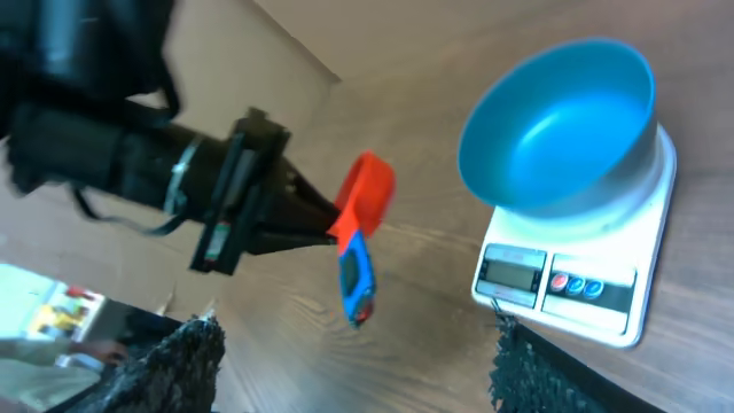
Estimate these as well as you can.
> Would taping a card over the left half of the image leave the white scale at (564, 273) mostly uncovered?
Yes
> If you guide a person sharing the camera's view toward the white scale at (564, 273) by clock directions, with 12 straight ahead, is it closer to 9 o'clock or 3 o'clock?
3 o'clock
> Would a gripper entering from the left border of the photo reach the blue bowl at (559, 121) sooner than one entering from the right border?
No
